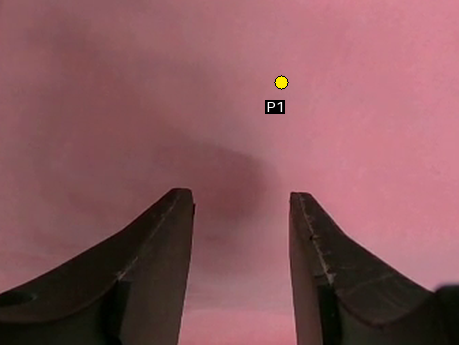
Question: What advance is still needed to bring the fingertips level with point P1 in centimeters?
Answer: 4.4 cm

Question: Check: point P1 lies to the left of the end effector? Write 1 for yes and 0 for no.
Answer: 0

